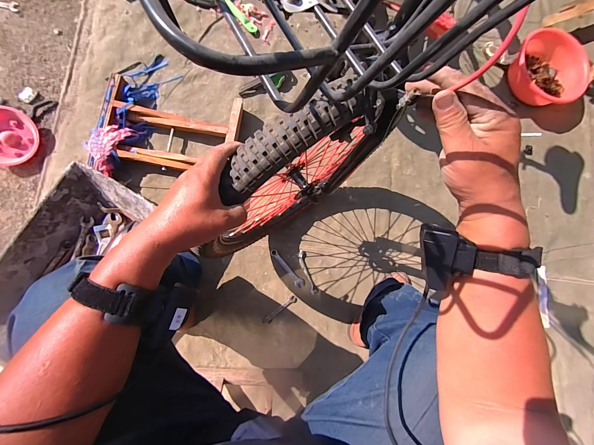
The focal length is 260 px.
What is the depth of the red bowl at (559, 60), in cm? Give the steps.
Edges: (508, 67), (590, 66)
Physical size across the line of sight ~ 28.8 cm
Size in pixels = sqrt((590 - 508)**2 + (67 - 66)**2) = 82 px
Distance = focal length * physical size / size in pixels = 260 * 28.8 / 82 = 91.3 cm
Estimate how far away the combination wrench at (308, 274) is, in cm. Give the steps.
Edges: (299, 250), (314, 294)
Physical size across the line of sight ~ 14.5 cm
Size in pixels = sqrt((314 - 299)**2 + (294 - 250)**2) = 46 px
Distance = focal length * physical size / size in pixels = 260 * 14.5 / 46 = 82.0 cm
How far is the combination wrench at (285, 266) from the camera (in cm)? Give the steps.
Edges: (270, 250), (302, 287)
Physical size across the line of sight ~ 15.0 cm
Size in pixels = sqrt((302 - 270)**2 + (287 - 250)**2) = 49 px
Distance = focal length * physical size / size in pixels = 260 * 15.0 / 49 = 79.6 cm
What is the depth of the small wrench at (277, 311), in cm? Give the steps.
Edges: (263, 323), (295, 296)
Physical size across the line of sight ~ 12.5 cm
Size in pixels = sqrt((295 - 263)**2 + (323 - 296)**2) = 42 px
Distance = focal length * physical size / size in pixels = 260 * 12.5 / 42 = 77.4 cm
